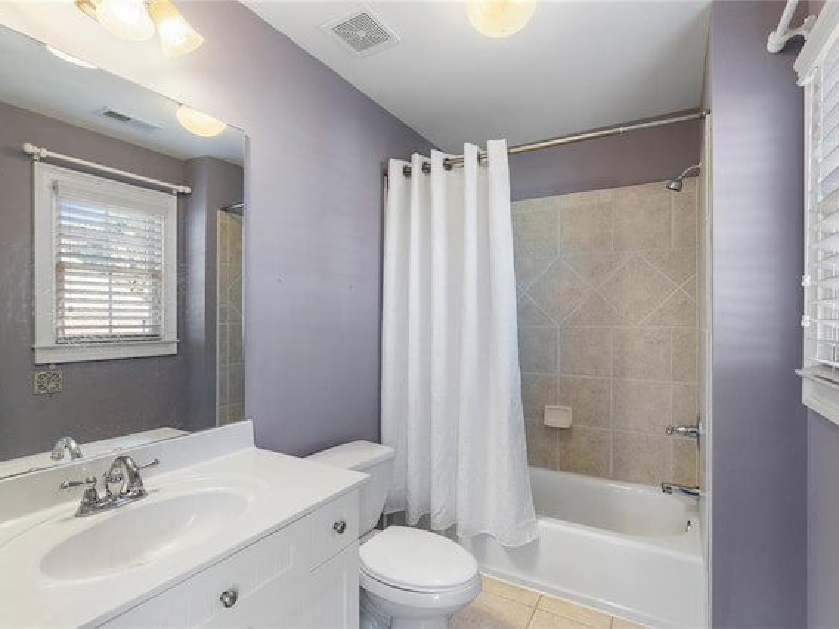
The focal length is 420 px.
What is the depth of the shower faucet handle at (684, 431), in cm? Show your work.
Edge pixels: (665, 431), (700, 431)
Real span ≈ 16.7 cm
Span in the image = 700 - 665 = 35 px
Distance from the camera = focal length * real span / span in the image = 420 * 16.7 / 35 = 200.4 cm
